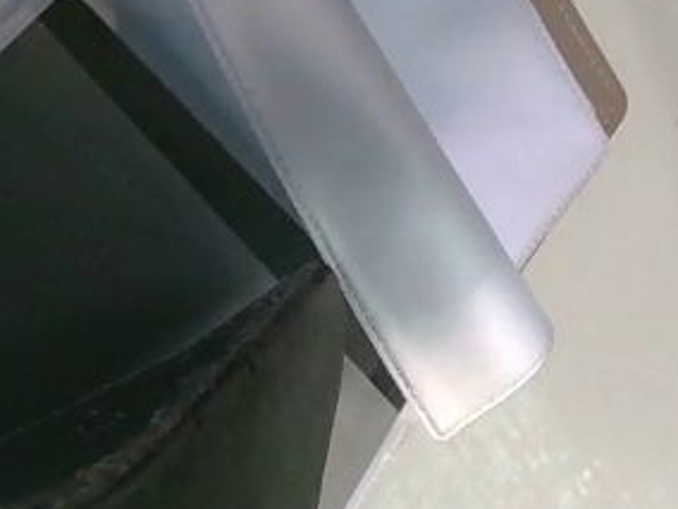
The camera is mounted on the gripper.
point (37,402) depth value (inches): 5.5
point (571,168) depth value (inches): 8.1
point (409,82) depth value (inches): 6.9
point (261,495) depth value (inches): 4.5
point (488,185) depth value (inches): 7.5
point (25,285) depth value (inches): 5.5
